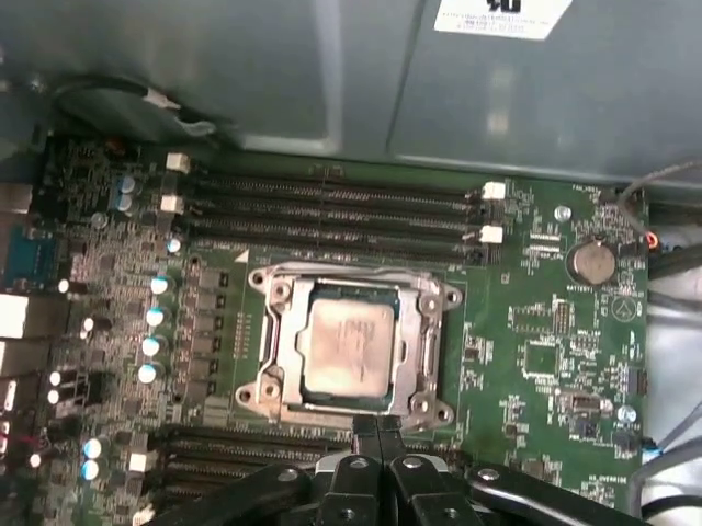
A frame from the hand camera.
From this vantage point, how far off is point [587, 350]? In mm, please.
Answer:
208
What's the camera depth reading for point [475, 118]? In mm, please.
Answer:
165
What's the camera depth reading for point [226, 466]? In mm, please.
Answer:
200
